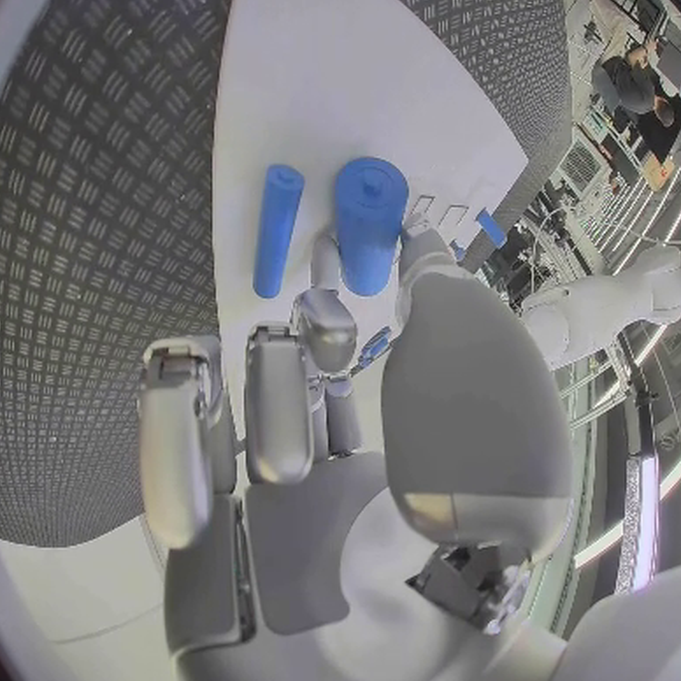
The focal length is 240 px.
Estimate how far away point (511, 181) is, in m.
0.283
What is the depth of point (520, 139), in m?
0.210
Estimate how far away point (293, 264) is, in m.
0.132
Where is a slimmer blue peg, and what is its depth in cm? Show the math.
Location: (276, 230)
Edges: (266, 298), (286, 166)
Span in pixels = sqrt((286 - 266)**2 + (298 - 166)**2) = 134 px
Real span ~ 5.0 cm
Distance = focal length * real span / span in pixels = 240 * 5.0 / 134 = 9.0 cm
